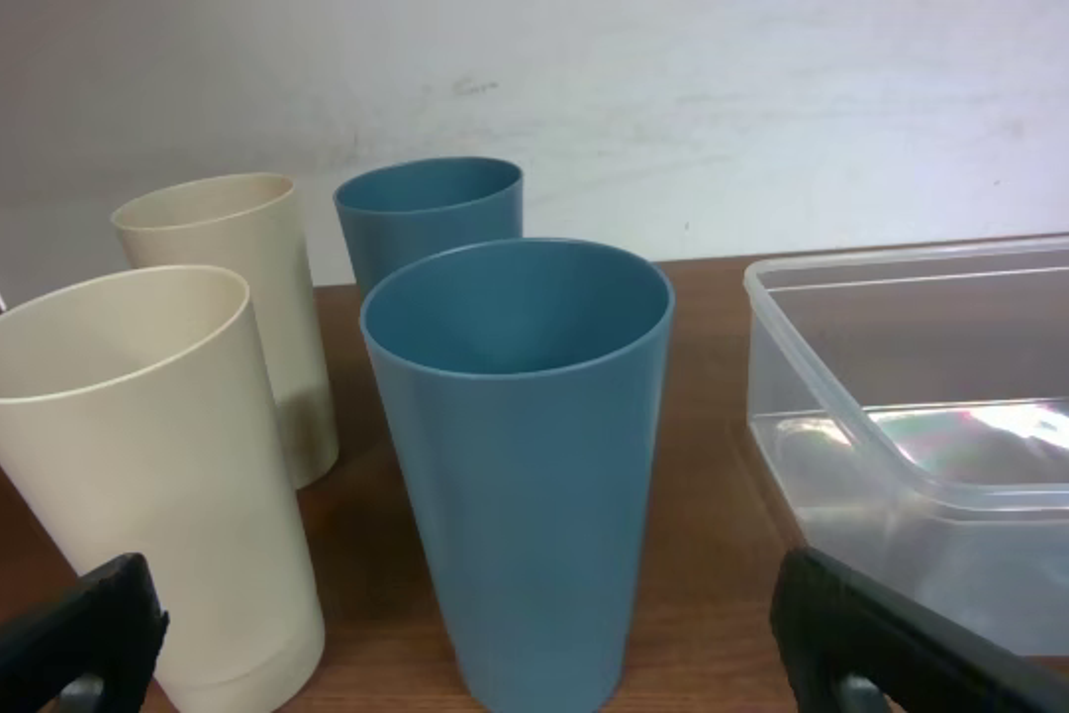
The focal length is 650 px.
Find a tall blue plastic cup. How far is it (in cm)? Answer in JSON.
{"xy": [517, 325], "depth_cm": 24.1}
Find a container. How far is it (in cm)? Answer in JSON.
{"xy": [927, 359], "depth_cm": 36.4}
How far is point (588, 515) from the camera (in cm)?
18.3
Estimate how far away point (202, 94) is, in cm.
56.1
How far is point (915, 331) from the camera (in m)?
0.355
